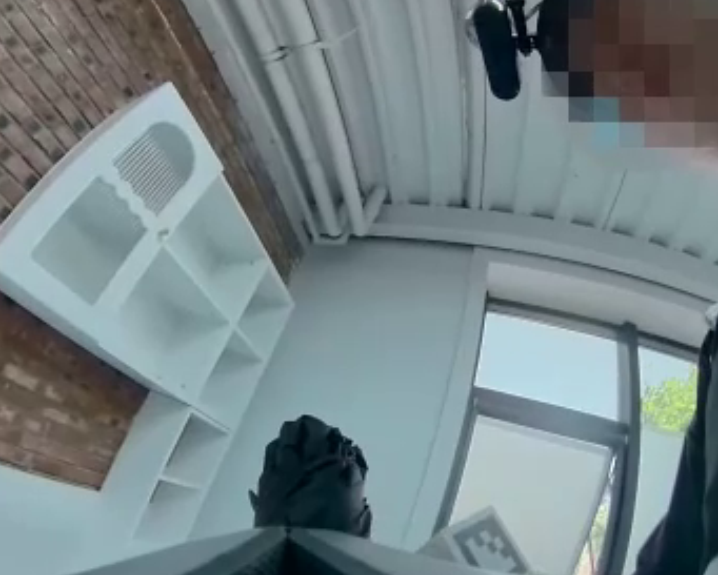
Which of these two is further from the camera: the surface at (369,357), the surface at (15,247)? The surface at (369,357)
what is distance of the spot located at (314,474) to the camera
Measure in m. 0.19 metres
what's the real distance the surface at (323,217) to the surface at (15,247)
Measure in m. 1.56 metres
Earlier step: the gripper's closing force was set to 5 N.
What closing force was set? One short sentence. The closing force was set to 5 N.
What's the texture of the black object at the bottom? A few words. Crumpled, with folds
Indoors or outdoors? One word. Indoors
Can you tell if the surface at (436,413) is closer to the camera than the surface at (483,268)? Yes or no? Yes
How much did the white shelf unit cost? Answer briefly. Can't tell from the photo
